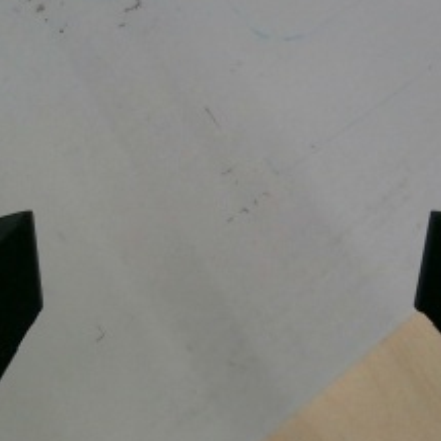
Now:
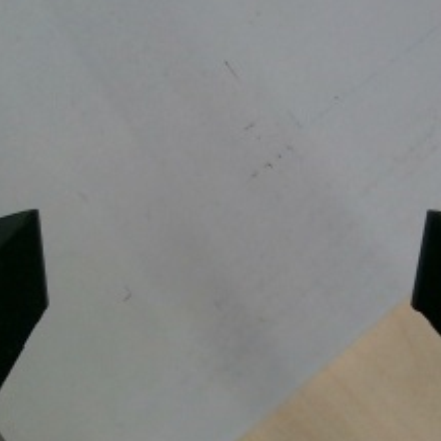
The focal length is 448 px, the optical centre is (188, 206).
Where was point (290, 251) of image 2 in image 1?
[263, 296]
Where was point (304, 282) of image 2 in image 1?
[276, 327]
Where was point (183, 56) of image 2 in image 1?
[165, 101]
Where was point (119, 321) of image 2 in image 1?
[91, 361]
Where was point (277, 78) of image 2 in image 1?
[256, 126]
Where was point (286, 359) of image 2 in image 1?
[256, 406]
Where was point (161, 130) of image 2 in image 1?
[140, 172]
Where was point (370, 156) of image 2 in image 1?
[344, 204]
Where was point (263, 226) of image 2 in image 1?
[237, 270]
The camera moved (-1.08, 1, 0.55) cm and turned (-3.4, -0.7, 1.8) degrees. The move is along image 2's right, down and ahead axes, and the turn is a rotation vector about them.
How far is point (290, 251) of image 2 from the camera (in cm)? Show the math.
Match in image 1: (263, 296)
Lens distortion: small
Without the rotation = (263, 296) rotated by (3.4, 0.7, -1.8) degrees = (270, 266)
Disparity in x = 270 - 290 = -20 px
Pixels from centre = 270 - 188 = 82 px
Depth = (focal length * move right - pixels from centre * move ahead) / disparity = (448 * (-1.08) - 82 * 0.55) / (-20) = (-483.84 - 45.1) / (-20) = -528.94 / (-20) = 26.4 cm
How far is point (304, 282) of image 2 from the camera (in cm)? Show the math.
Match in image 1: (276, 327)
Lens distortion: small
Without the rotation = (276, 327) rotated by (3.4, 0.7, -1.8) degrees = (284, 296)
Disparity in x = 284 - 304 = -20 px
Pixels from centre = 284 - 188 = 96 px
Depth = (focal length * move right - pixels from centre * move ahead) / disparity = (448 * (-1.08) - 96 * 0.55) / (-20) = (-483.84 - 52.8) / (-20) = -536.64 / (-20) = 26.8 cm
